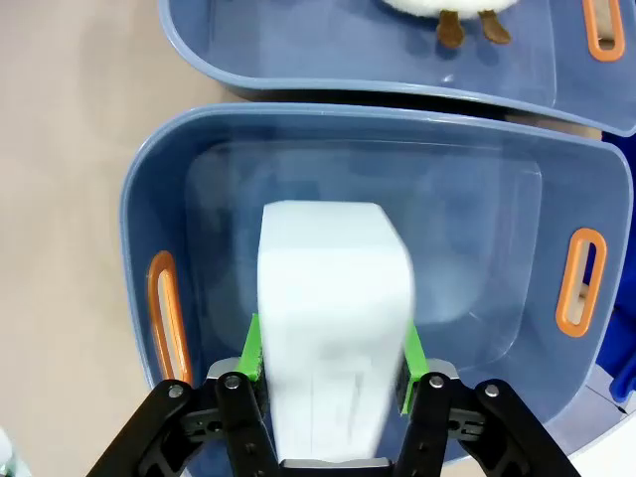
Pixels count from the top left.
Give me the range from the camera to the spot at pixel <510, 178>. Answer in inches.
8.3 inches
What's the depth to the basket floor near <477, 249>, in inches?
8.7 inches
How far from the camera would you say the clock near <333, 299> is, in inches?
4.3 inches
